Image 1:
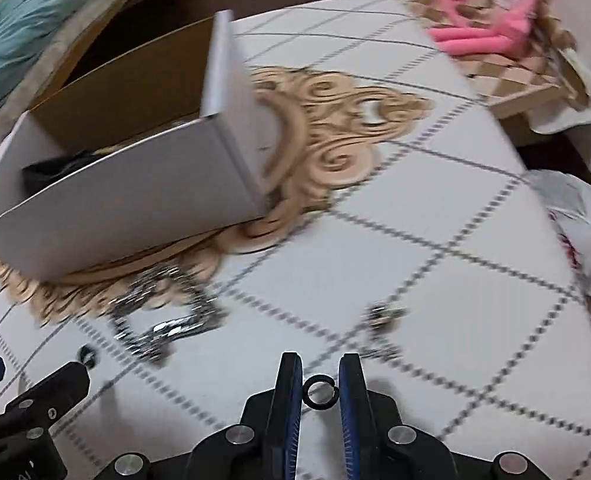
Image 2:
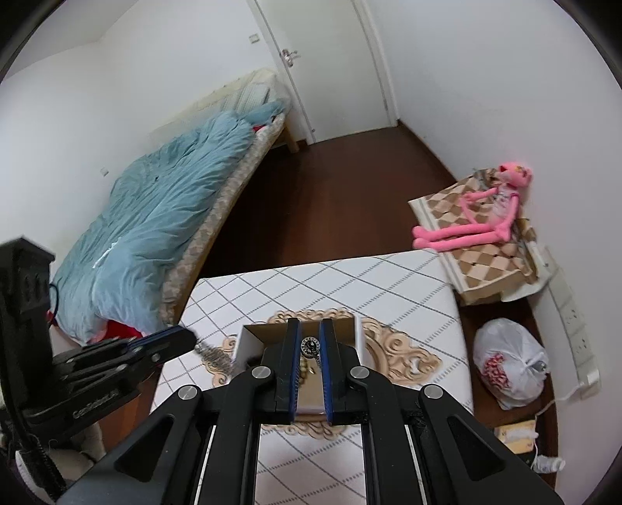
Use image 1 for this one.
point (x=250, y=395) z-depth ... 14.3 cm
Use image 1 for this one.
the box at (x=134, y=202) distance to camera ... 16.2 cm
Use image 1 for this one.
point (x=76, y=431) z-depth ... 15.0 cm
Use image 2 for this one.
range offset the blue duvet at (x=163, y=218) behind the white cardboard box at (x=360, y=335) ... 38.0 cm
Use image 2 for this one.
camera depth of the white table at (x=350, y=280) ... 42.8 cm
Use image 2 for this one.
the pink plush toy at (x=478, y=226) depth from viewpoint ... 63.6 cm
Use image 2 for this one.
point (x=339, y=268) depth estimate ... 45.5 cm
